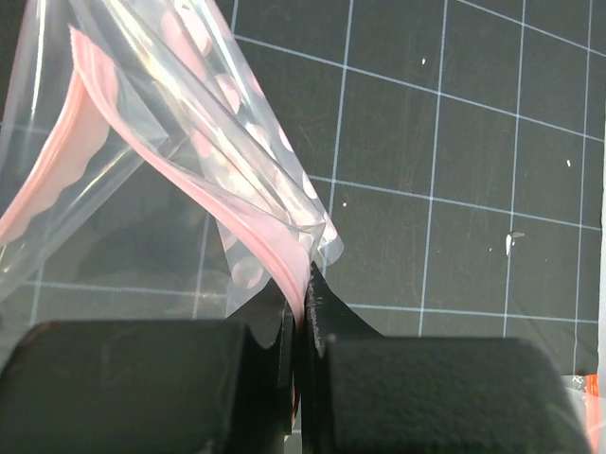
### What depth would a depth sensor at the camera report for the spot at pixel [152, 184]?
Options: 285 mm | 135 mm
285 mm

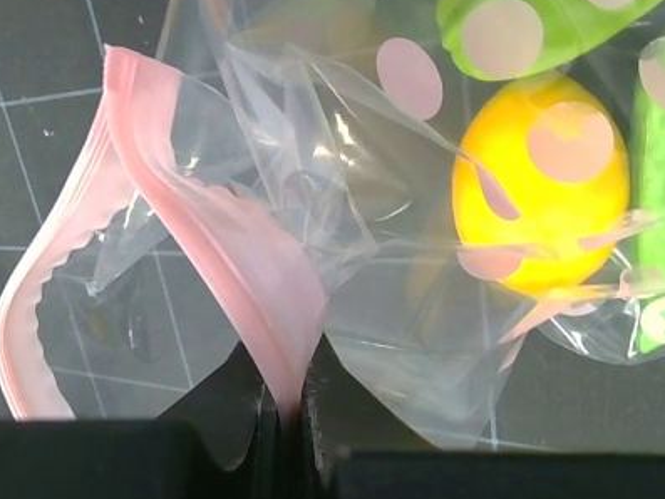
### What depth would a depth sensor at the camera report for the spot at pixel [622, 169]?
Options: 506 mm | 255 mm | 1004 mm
255 mm

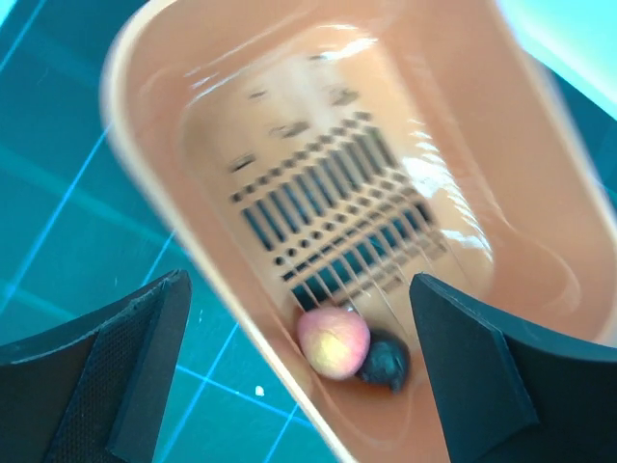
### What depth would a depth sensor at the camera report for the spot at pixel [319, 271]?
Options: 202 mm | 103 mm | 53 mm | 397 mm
397 mm

